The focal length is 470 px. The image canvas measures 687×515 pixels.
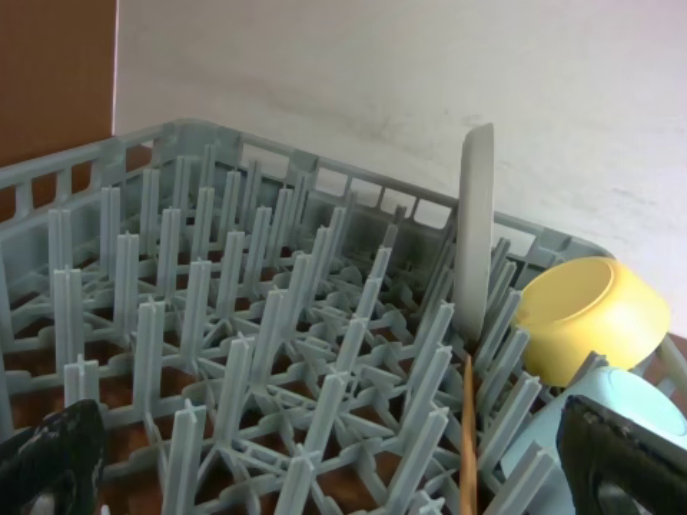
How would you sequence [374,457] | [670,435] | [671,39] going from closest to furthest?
[670,435] → [374,457] → [671,39]

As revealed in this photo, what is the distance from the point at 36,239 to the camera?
347 mm

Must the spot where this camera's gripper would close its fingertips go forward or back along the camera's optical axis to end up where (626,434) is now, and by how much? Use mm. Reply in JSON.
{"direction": "back", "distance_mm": 20}

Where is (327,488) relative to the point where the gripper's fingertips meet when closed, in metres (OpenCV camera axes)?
(-0.007, 0.103, 0.178)

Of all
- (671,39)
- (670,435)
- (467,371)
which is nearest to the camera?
(670,435)

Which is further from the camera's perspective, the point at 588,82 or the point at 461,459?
the point at 588,82

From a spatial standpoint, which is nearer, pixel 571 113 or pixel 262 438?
pixel 262 438

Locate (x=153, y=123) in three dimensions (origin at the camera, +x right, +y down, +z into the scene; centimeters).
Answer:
(-28.8, -20.3, 69.8)

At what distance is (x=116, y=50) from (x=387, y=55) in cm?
40.2

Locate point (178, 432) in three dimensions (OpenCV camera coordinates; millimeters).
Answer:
(-70, 74, 194)

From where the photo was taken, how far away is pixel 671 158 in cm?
51.4

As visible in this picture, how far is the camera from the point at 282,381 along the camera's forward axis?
0.328 metres

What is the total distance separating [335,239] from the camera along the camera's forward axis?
483 millimetres

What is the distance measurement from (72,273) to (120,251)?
0.055 m

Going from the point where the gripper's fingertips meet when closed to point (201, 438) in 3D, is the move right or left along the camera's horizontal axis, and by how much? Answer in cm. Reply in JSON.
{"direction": "left", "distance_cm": 6.1}

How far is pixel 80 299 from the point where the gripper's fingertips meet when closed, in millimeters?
223

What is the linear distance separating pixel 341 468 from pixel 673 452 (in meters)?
0.247

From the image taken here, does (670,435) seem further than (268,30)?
No

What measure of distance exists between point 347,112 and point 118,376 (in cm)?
43.2

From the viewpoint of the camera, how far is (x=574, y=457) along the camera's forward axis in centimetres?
9.0

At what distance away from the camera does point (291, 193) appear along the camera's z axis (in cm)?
47.8

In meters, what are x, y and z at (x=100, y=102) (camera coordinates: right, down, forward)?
(-0.358, -0.229, 0.676)

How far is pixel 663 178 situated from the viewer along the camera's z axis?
52.4cm

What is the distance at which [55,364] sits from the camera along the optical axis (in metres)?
0.301

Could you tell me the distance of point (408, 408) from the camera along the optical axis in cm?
33.2

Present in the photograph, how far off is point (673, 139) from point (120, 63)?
28.53 inches

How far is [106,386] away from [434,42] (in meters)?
0.489
